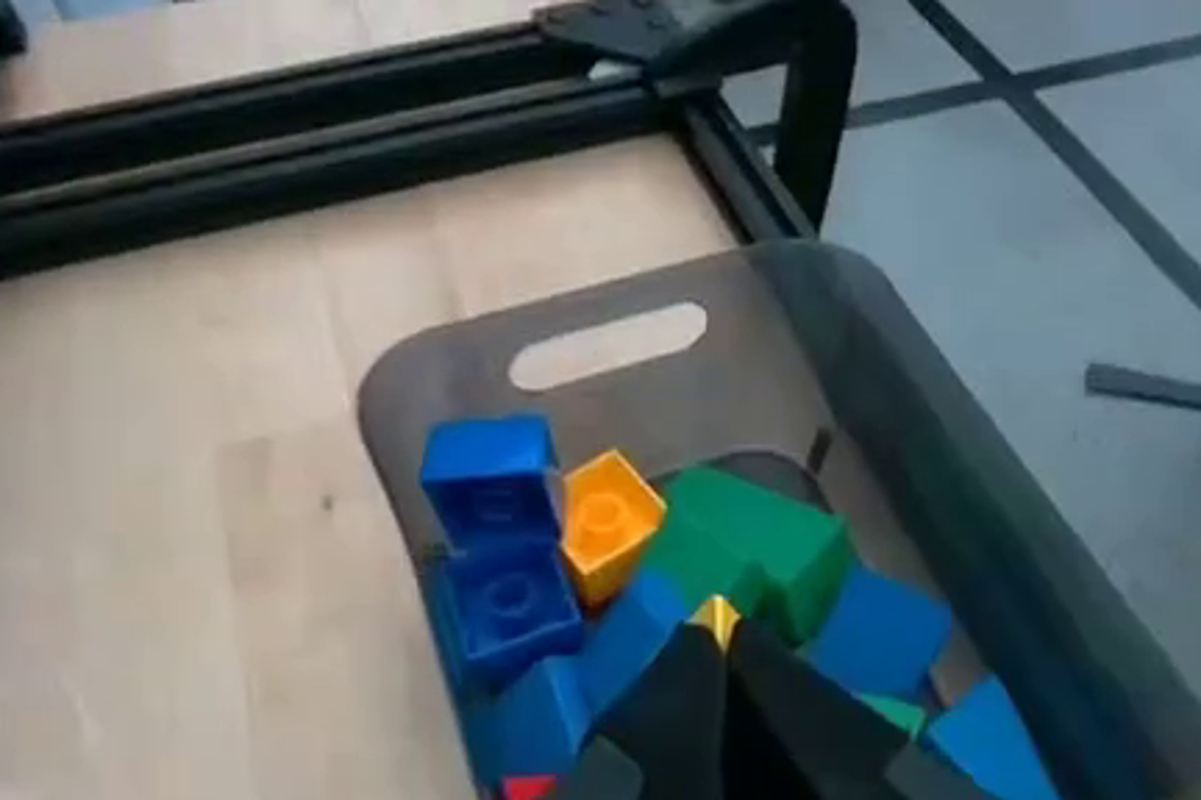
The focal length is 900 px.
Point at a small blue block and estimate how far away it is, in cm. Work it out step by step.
Pixel: (877, 643)
Endpoints: (832, 612), (930, 666)
Apparent size = √((930 − 832)² + (666 − 612)²) = 112 px
True size ≈ 2.9 cm
Distance = focal length × true size ÷ apparent size = 900 × 2.9 ÷ 112 = 23.3 cm
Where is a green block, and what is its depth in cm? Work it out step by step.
Pixel: (771, 529)
Endpoints: (715, 471), (832, 601)
Apparent size = √((832 − 715)² + (601 − 471)²) = 175 px
True size ≈ 4.9 cm
Distance = focal length × true size ÷ apparent size = 900 × 4.9 ÷ 175 = 25.2 cm
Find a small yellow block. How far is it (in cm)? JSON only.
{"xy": [613, 501], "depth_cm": 23.9}
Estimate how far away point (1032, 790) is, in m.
0.21
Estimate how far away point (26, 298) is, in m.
0.35
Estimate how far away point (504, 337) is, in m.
0.24
